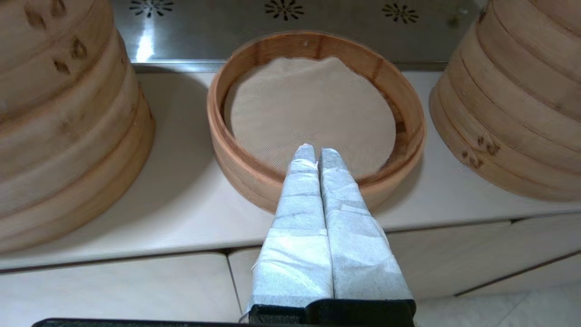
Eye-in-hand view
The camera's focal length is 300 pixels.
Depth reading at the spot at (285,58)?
Approximately 18.8 inches
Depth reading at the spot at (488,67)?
Approximately 14.2 inches
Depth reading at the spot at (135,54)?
Approximately 20.6 inches
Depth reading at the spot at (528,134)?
Approximately 13.7 inches
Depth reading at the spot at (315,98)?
Approximately 17.2 inches
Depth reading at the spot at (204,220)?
Approximately 14.2 inches
